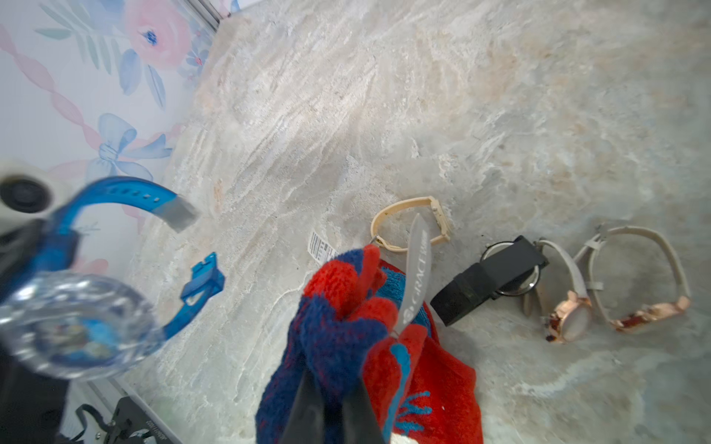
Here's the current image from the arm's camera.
Could you check which is nearer to the camera, the cloth near (338, 307) or the black watch near (496, 276)? Tell me briefly.
=> Going with the cloth.
Which of the two, point (353, 235) or point (631, 425), is further from the camera? Tell me briefly.
=> Looks like point (353, 235).
Need the closer of point (419, 96) and point (488, 358) to the camera. Answer in a sentence.
=> That's point (488, 358).
In this image, is point (383, 61) over 20 centimetres away from the camera?
=> Yes
